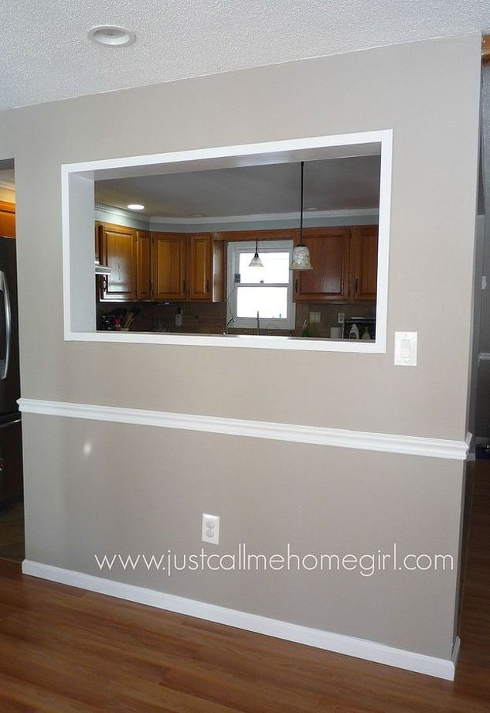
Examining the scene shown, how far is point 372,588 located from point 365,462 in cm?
50

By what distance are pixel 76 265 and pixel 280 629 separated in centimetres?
191

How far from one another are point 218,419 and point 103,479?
28.0 inches

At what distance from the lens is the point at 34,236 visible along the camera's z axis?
9.23 feet

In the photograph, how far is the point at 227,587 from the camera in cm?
251

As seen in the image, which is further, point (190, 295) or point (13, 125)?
point (190, 295)

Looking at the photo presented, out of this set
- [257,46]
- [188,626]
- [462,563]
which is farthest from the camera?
[462,563]

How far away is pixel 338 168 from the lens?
12.4ft

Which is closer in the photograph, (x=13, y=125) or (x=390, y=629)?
(x=390, y=629)

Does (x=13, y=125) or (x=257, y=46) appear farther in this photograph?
(x=13, y=125)

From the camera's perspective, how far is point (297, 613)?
238 cm

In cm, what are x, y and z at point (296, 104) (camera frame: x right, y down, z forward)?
(20, -99, 223)

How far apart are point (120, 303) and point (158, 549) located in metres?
3.82

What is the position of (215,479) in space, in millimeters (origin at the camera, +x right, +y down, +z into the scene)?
(-132, 547, 2512)

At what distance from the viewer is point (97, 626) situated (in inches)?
97.7

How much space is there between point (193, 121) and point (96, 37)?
1.74 feet

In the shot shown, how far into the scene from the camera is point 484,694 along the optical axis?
2.06 metres

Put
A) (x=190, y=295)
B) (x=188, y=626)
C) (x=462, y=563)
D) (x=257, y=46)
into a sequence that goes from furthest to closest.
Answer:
(x=190, y=295) → (x=462, y=563) → (x=188, y=626) → (x=257, y=46)

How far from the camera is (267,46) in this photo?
2.08 metres

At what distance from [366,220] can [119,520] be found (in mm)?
3890

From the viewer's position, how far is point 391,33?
6.47 ft

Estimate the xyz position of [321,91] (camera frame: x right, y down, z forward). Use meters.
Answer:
(0.29, -1.02, 2.19)

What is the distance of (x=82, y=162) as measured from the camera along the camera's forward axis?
2.66m
